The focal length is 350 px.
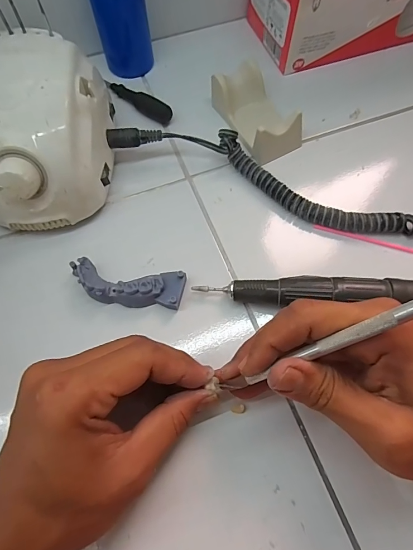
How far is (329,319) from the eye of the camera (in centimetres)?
17.9

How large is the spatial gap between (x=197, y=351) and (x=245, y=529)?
0.365 ft

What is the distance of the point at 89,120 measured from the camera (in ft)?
0.89

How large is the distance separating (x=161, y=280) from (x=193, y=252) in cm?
4.3

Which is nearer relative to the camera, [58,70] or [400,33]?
[58,70]

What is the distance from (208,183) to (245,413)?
0.20m

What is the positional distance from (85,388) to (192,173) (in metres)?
0.22

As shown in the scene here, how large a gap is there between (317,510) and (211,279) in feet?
0.55

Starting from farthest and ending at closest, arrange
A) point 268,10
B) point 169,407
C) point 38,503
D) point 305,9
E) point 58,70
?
1. point 268,10
2. point 305,9
3. point 58,70
4. point 169,407
5. point 38,503

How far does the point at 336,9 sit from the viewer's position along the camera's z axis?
1.046 feet

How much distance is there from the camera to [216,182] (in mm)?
319

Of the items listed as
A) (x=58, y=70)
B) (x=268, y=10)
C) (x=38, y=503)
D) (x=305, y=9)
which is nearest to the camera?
(x=38, y=503)

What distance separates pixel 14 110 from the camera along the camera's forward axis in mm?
248

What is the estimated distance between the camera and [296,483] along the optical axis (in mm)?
225

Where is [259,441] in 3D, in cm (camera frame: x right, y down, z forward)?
(3.5, 11.0, 23.4)

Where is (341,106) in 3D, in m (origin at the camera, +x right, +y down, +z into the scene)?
(0.189, -0.236, 0.493)

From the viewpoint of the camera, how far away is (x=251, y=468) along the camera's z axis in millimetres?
227

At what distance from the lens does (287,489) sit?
0.22 m

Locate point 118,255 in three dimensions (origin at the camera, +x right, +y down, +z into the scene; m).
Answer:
(-0.073, -0.016, 0.291)

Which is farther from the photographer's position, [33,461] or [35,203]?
[35,203]

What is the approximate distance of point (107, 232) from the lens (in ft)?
0.98

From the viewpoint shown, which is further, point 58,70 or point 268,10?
point 268,10

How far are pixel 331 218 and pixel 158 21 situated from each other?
313 millimetres
